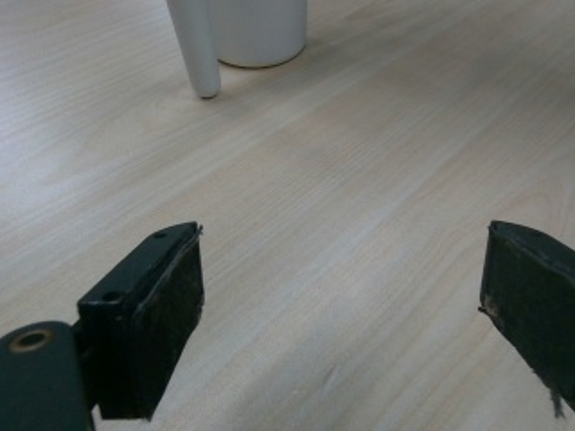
Question: Does the point at (344, 275) or the point at (426, 67) sit farther from the camera?
Answer: the point at (426, 67)

Question: Does the point at (0, 270) or the point at (76, 173) sit farther from the camera?
Answer: the point at (76, 173)

Question: Does the point at (347, 35) or the point at (329, 325) sit farther from the camera?
Answer: the point at (347, 35)

Question: What's the camera's distance to the point at (333, 388) (inches)?
Answer: 5.2 inches

